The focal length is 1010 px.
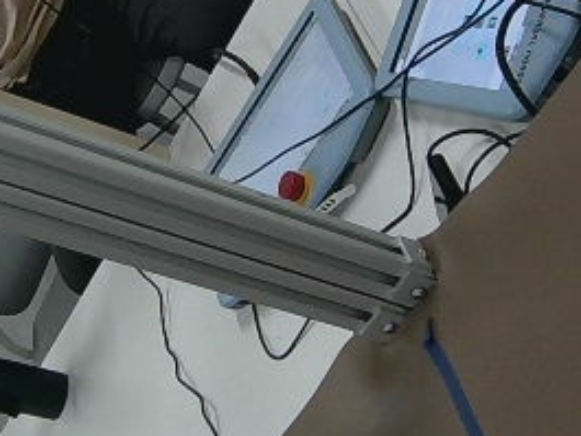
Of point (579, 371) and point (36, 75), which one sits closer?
point (579, 371)

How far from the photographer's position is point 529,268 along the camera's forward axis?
0.594 meters

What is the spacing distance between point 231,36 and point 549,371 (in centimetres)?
93.1

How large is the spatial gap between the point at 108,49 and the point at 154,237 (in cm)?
109.7

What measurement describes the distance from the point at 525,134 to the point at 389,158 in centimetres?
31.2

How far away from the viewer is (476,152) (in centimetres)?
82.4

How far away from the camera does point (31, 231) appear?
21.96 inches

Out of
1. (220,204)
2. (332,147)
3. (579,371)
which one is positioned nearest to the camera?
(579,371)

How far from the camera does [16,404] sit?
1.454m

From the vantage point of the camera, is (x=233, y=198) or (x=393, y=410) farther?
(x=393, y=410)

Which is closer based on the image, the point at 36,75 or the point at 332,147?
the point at 332,147

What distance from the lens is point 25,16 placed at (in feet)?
5.242

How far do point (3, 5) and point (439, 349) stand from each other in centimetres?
118.5

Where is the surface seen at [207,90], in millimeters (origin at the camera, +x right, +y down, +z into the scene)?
(-111, -170, 1344)

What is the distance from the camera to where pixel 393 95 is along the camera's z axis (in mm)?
906

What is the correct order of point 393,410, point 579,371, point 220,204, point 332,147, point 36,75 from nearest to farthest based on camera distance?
point 579,371
point 220,204
point 393,410
point 332,147
point 36,75

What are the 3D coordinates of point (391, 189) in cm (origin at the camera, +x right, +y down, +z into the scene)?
(8.9, -2.6, 91.7)

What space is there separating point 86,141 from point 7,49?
1151mm

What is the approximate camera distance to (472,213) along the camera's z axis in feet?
2.115

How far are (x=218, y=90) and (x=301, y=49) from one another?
253mm

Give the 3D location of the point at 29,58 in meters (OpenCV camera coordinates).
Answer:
(-0.436, -0.267, 1.655)

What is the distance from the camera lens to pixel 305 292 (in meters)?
0.634

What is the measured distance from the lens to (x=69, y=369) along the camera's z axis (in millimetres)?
1516
